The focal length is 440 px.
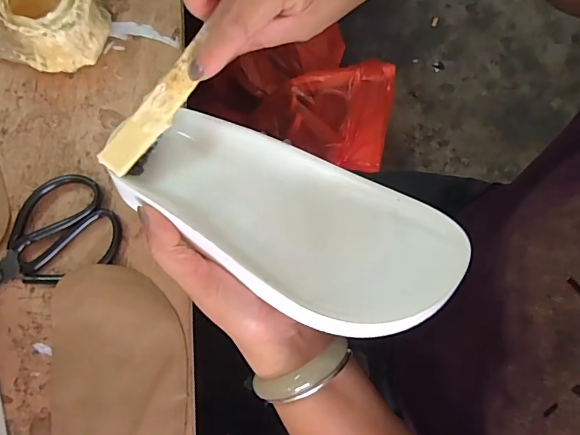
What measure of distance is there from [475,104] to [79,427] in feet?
3.745

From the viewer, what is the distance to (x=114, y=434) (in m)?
0.350

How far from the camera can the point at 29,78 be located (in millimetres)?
414

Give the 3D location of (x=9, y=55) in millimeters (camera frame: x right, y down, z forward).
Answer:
(-258, -149, 406)

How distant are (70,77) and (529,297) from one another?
416 millimetres

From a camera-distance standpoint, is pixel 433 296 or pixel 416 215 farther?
pixel 416 215

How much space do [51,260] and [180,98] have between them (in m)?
0.205

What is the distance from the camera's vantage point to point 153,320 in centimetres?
36.6

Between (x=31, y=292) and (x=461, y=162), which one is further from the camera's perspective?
(x=461, y=162)

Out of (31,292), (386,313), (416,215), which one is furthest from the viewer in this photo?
(31,292)

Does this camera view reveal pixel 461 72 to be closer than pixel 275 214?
No

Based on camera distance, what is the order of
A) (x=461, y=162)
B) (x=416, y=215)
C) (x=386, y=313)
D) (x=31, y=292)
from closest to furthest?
(x=386, y=313), (x=416, y=215), (x=31, y=292), (x=461, y=162)

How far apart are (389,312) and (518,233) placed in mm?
93

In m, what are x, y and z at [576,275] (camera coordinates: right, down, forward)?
(0.144, 0.029, 0.222)

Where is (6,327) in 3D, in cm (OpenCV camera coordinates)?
(-23.9, 9.3, 37.2)

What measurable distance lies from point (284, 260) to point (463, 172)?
98.0 centimetres

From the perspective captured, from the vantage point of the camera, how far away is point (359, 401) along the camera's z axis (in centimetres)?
28.3

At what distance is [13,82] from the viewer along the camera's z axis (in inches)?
16.33

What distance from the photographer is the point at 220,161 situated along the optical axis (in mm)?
293

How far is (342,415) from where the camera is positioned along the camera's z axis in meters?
0.276

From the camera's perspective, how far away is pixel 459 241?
25.3 centimetres

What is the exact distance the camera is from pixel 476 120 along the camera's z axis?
115.1 centimetres

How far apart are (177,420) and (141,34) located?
1.143ft
